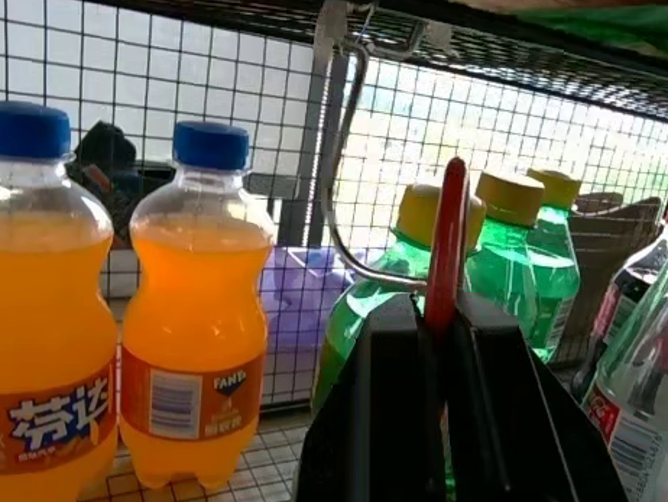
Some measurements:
Depth of the surface at column 226, row 210 from the viewer? Reply in plain English.
Answer:
Approximately 24.8cm.
Please tell me the depth of the surface at column 548, row 332 as seen from the camera. Reply in plain English.
Answer:
Close to 29.2cm.
Looking at this photo, is the surface at column 457, row 206 farther from the camera than the surface at column 558, row 175? Return a boolean.
Answer:
false
